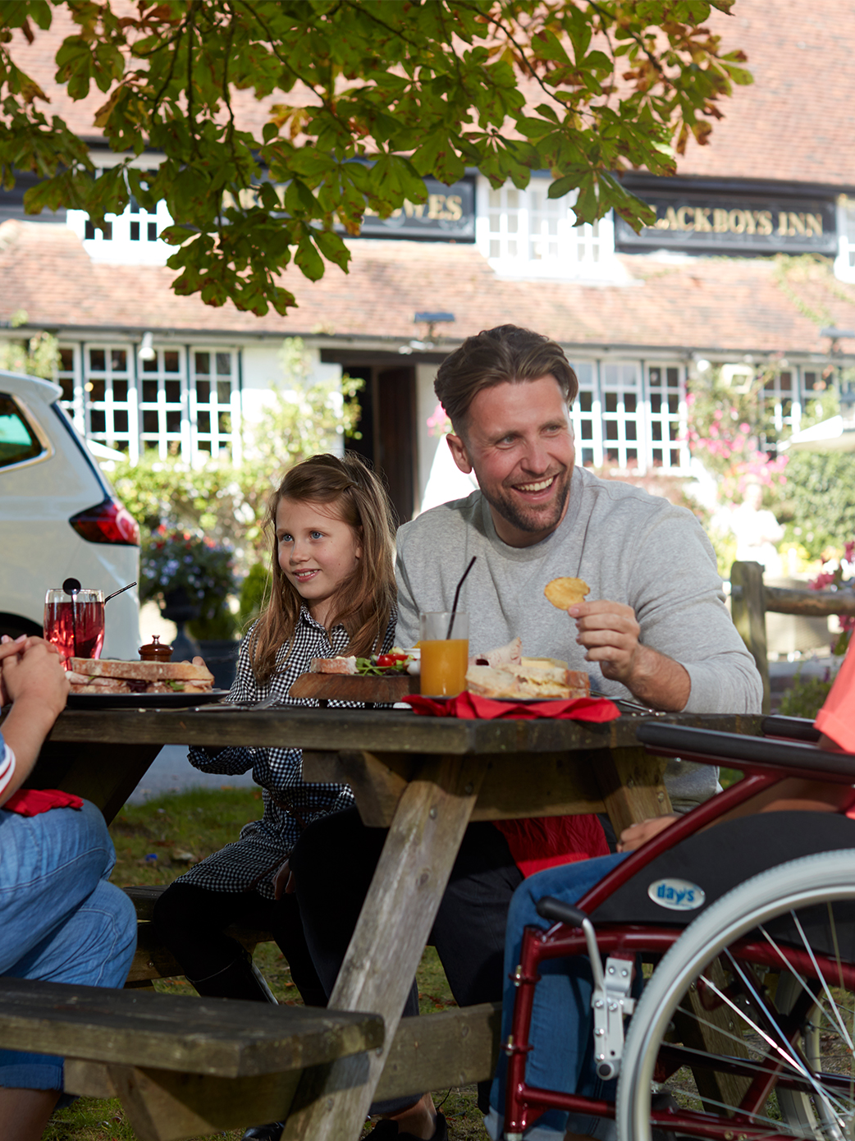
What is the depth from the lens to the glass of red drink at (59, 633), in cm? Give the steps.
Opposite edges: (63, 590), (63, 667)
Physical size parallel to the image plane ≈ 14.9 cm
Size in pixels = 667 - 590 = 77 px
Focal length ≈ 1610 px
Distance from the camera = focal length × physical size / size in pixels = 1610 × 14.9 / 77 = 311.5 cm
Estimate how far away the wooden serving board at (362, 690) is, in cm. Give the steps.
Opposite edges: (291, 687), (419, 690)
Physical size parallel to the image plane ≈ 21.9 cm
Size in pixels = √((419 - 291)² + (690 - 687)²) = 128 px
Distance from the camera = focal length × physical size / size in pixels = 1610 × 21.9 / 128 = 275.5 cm
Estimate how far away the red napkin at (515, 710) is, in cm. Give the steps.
Opposite edges: (407, 703), (618, 708)
Physical size parallel to the image plane ≈ 32.1 cm
Size in pixels = √((618 - 407)² + (708 - 703)²) = 211 px
Distance from the camera = focal length × physical size / size in pixels = 1610 × 32.1 / 211 = 244.9 cm
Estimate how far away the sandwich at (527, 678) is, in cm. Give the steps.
Opposite edges: (466, 680), (588, 677)
Physical size parallel to the image plane ≈ 19.1 cm
Size in pixels = √((588 - 466)² + (680 - 677)²) = 122 px
Distance from the camera = focal length × physical size / size in pixels = 1610 × 19.1 / 122 = 252.1 cm
